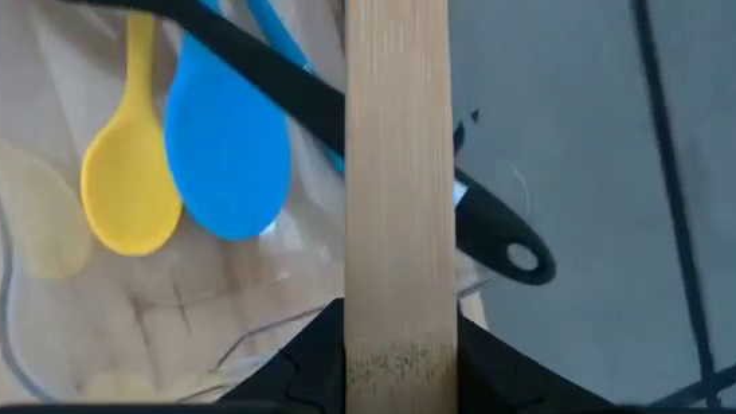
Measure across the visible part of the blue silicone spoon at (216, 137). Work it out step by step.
Physical size ≈ 5.4 cm
Edges: (165, 137), (286, 137)
Size in pixels = 286 − 165 = 121 px
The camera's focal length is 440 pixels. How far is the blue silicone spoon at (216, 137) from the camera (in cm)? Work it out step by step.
Distance from the camera = focal length × physical size / size in pixels = 440 × 5.4 / 121 = 19.6 cm
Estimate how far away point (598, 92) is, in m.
1.44
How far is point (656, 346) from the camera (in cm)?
150.8
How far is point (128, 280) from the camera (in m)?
0.22
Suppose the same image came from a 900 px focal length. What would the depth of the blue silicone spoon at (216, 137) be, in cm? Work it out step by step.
Distance from the camera = focal length × physical size / size in pixels = 900 × 5.4 / 121 = 40.2 cm
